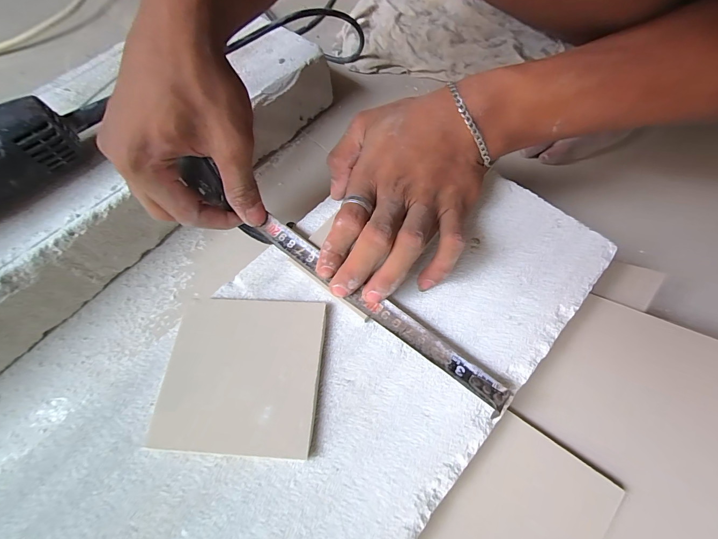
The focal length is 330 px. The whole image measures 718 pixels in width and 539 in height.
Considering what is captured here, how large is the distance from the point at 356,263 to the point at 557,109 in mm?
172

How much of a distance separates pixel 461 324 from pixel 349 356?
0.082 metres

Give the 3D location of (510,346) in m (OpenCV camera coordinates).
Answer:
(0.104, 0.053, 0.225)

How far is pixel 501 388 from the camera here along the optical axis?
204 millimetres

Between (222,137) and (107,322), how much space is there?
0.766ft

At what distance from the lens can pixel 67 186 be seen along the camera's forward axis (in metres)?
0.296

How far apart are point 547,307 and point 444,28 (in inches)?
16.72

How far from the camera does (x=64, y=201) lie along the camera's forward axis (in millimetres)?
289

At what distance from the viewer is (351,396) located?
0.216m

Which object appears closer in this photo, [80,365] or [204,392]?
[204,392]

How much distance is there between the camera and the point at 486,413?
20.9 centimetres

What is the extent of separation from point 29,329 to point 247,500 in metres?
0.262

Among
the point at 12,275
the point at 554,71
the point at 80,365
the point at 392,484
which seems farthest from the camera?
the point at 80,365

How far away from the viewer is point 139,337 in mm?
312

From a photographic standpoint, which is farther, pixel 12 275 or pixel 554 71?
pixel 12 275

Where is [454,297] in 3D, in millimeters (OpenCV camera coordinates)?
(70, 20, 241)

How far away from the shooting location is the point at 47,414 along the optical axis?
28.4cm

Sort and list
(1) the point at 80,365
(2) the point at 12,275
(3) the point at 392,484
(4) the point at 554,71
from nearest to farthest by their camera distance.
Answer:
1. (3) the point at 392,484
2. (4) the point at 554,71
3. (2) the point at 12,275
4. (1) the point at 80,365

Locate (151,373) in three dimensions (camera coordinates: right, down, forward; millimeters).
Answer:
(-140, 70, 226)

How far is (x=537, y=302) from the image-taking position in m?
0.237

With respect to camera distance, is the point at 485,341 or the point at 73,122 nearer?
the point at 485,341

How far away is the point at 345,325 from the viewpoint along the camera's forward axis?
0.236 meters

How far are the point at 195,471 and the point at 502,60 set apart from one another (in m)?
0.548
